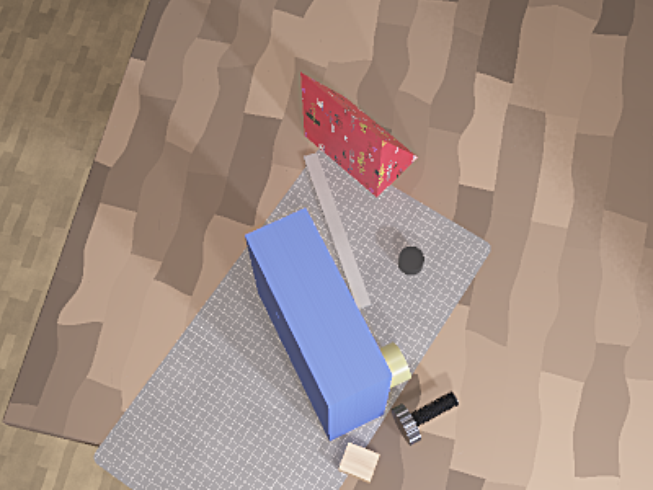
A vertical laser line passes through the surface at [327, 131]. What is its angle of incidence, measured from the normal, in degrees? 90
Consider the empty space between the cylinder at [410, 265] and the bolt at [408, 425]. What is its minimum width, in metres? 0.159
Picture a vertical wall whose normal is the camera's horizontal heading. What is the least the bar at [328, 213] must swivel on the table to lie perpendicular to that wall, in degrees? 17
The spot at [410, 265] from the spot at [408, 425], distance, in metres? 0.208
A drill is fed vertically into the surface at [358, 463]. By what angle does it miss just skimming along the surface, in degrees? 90
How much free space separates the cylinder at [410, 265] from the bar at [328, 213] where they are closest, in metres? 0.050
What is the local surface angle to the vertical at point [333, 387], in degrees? 90
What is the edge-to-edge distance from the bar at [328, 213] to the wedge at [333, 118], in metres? 0.009
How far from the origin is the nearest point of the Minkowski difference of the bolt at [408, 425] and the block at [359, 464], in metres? 0.037
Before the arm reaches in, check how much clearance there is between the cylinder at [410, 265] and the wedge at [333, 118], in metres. 0.085
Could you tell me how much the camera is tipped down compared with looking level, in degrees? 70
